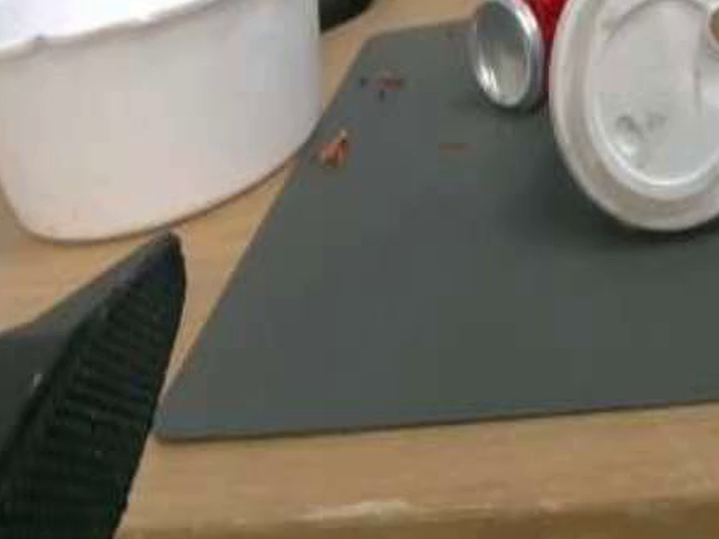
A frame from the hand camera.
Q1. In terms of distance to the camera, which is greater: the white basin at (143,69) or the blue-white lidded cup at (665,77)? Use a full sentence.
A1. For the white basin at (143,69) versus the blue-white lidded cup at (665,77), the deeper object is the white basin.

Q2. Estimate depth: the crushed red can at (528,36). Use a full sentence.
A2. The distance from the camera to the crushed red can at (528,36) is 41.1 cm.

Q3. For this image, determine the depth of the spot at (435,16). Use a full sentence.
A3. The spot at (435,16) appears at a camera distance of 64.0 cm.

